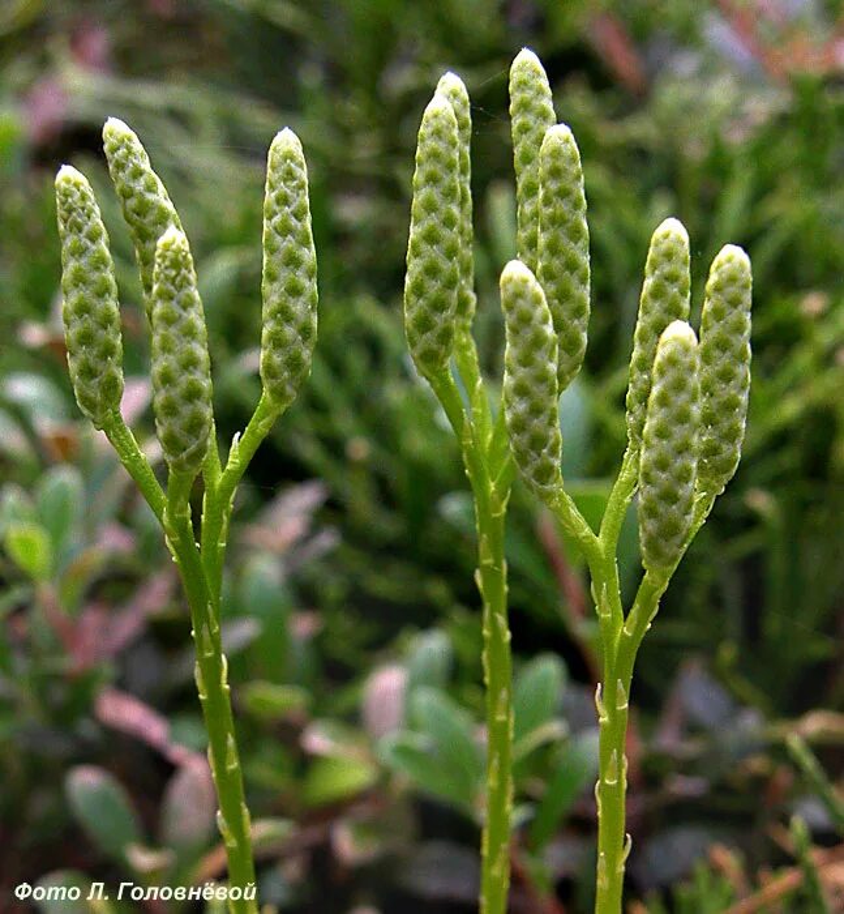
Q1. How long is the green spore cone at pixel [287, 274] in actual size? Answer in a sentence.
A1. Based on the photo, the length of the green spore cone at pixel [287, 274] is estimated at 0.9 inches.

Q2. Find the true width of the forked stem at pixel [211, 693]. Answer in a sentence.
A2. The width across the forked stem at pixel [211, 693] works out to 0.1 inches.

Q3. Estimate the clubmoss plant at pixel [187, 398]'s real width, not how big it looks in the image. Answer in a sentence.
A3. Measured across, the clubmoss plant at pixel [187, 398] comes to 0.7 inches.

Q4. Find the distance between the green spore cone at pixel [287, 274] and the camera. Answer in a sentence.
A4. From the lens, the green spore cone at pixel [287, 274] is about 5.9 inches away.

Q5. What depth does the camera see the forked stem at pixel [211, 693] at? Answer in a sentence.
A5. Measured from the camera, the forked stem at pixel [211, 693] is 6.2 inches away.

